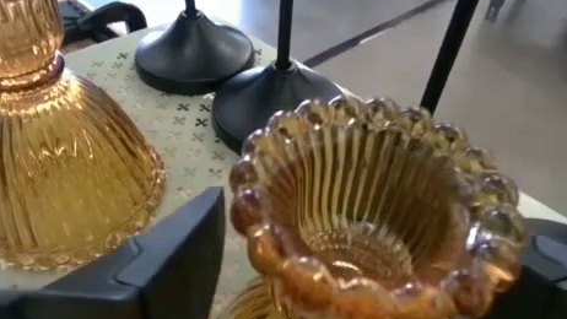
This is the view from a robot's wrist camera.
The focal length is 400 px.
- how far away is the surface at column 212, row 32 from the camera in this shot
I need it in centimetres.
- 21.9 centimetres
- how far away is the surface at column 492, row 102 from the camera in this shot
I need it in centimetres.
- 189.4 centimetres
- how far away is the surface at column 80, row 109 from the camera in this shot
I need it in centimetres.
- 13.2 centimetres
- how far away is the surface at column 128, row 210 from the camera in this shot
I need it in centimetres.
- 14.7 centimetres
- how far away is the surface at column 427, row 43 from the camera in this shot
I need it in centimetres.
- 226.0 centimetres
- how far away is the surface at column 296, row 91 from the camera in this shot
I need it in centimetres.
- 18.3 centimetres
